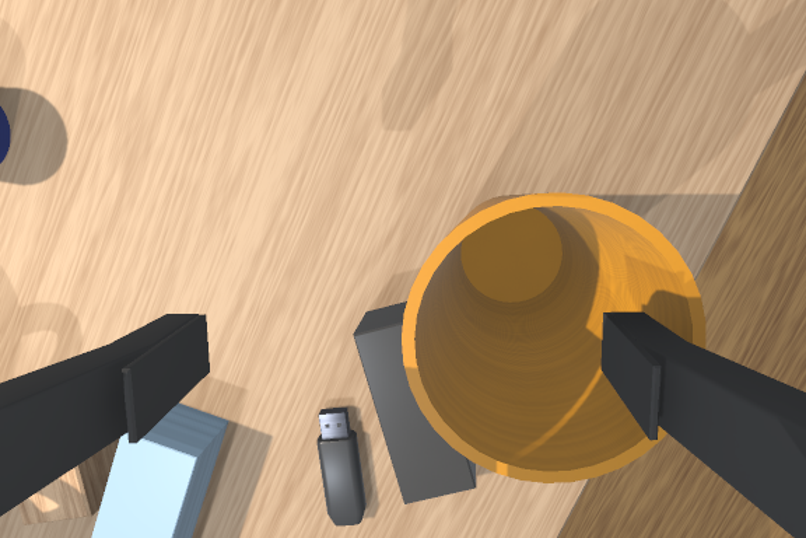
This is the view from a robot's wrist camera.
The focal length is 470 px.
How do I reposition the tool tip sideways and up or down so it's aimed at the block at (161,478) (m)?
0.104 left, then 0.084 down

What advance is still needed to bring the fingertips level with the block at (402,416) (m)? Leave out the unit.
0.059

Which side would I find the cup on relative to my fingers, left or right?
right

To get the tool pointing straight at the block at (402,416), which way do I go and by how much (m)?
0.007 left, then 0.056 down

how much left or right till im lined up with the plug
(Unit: m)
0.036 left

How far ahead of your fingertips is the plug, counting only the way the gripper faces (m)? Leave out the unit.
0.078

